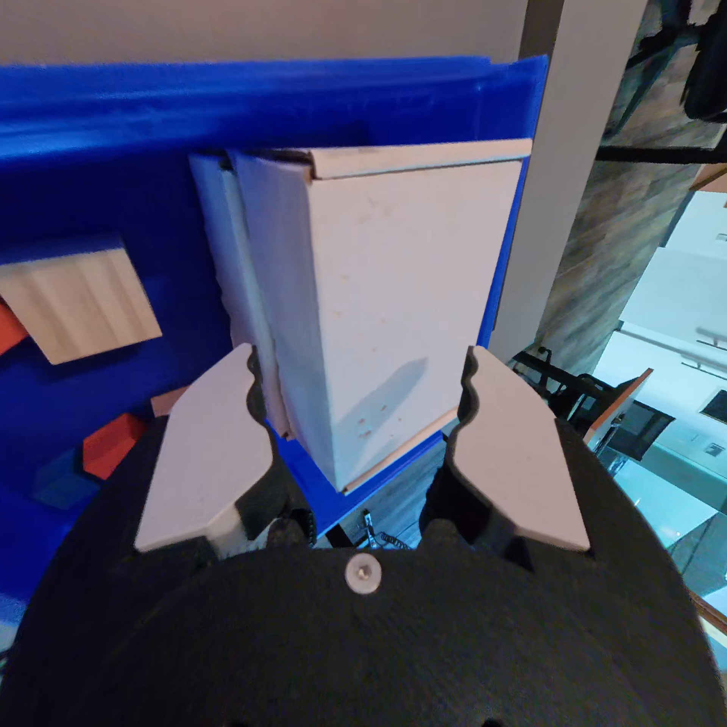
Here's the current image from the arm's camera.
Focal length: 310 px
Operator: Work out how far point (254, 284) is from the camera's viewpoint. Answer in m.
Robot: Approx. 0.137 m
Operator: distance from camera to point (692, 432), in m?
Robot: Approx. 3.930 m
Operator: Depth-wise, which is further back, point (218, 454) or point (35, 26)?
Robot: Point (35, 26)
